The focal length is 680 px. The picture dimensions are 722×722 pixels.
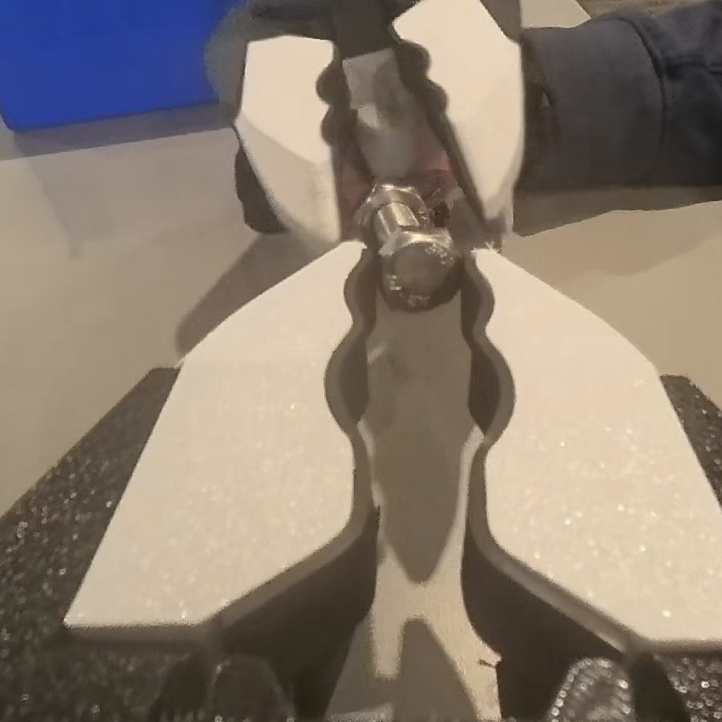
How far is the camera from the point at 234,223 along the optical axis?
327mm

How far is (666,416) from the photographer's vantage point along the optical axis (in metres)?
0.086

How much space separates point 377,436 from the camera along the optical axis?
0.232m

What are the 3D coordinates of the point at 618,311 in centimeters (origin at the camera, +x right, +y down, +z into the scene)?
(10.4, -2.1, 26.4)

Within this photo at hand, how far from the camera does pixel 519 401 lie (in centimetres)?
8.9

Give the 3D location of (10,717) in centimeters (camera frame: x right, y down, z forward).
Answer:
(-2.8, 2.9, 6.2)

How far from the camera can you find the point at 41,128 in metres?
0.408

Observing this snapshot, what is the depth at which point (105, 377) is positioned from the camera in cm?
26.2

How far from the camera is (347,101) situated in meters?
0.200

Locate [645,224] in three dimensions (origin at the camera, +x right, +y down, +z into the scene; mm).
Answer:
(134, -65, 303)

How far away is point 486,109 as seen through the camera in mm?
155

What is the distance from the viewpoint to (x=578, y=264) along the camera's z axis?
0.939 feet

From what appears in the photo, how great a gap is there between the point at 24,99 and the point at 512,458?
40.4 centimetres
